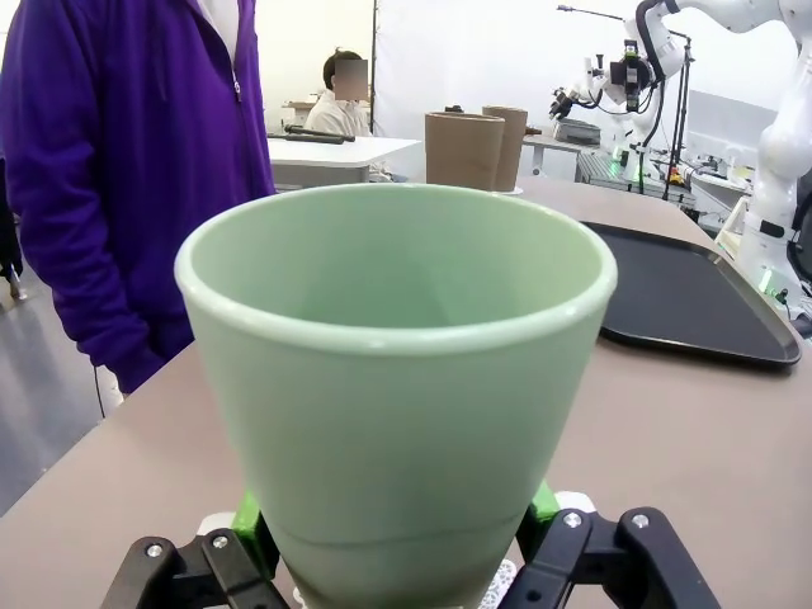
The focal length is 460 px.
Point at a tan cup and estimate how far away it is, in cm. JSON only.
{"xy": [463, 142], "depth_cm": 44.4}
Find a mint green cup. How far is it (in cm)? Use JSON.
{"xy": [401, 419], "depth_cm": 6.0}
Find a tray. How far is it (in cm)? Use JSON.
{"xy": [683, 301], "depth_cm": 45.0}
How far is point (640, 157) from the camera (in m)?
2.089
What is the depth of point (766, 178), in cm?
68.0
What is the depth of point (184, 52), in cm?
45.6
